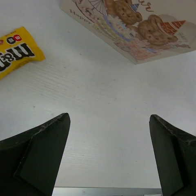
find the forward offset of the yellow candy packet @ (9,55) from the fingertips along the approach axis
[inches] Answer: roughly 4.7 in
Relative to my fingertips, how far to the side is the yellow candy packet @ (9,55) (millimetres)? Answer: left by 155 mm
